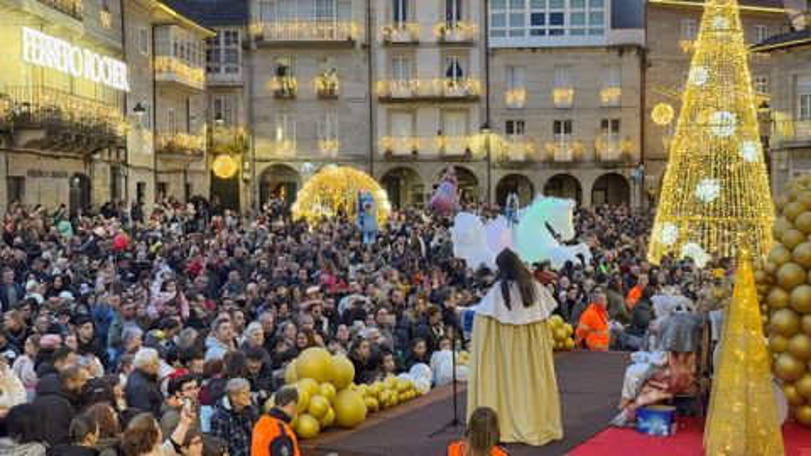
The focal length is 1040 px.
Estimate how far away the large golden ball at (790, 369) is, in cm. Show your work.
Edge pixels: (773, 366), (806, 366)
Actual size ≈ 30.2 cm
Apparent size = 806 - 773 = 33 px
Depth = focal length · actual size / apparent size = 1040 · 30.2 / 33 = 951.8 cm
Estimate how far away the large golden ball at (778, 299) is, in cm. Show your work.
Edge pixels: (765, 298), (789, 298)
Actual size ≈ 21.9 cm
Apparent size = 789 - 765 = 24 px
Depth = focal length · actual size / apparent size = 1040 · 21.9 / 24 = 949.0 cm
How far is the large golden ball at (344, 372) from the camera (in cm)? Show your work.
Edge pixels: (343, 355), (342, 389)
Actual size ≈ 34.1 cm
Apparent size = √((343 - 342)² + (389 - 355)²) = 34 px
Depth = focal length · actual size / apparent size = 1040 · 34.1 / 34 = 1043.1 cm
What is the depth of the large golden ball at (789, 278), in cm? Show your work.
Edge pixels: (775, 275), (806, 275)
Actual size ≈ 29.3 cm
Apparent size = 806 - 775 = 31 px
Depth = focal length · actual size / apparent size = 1040 · 29.3 / 31 = 983.0 cm
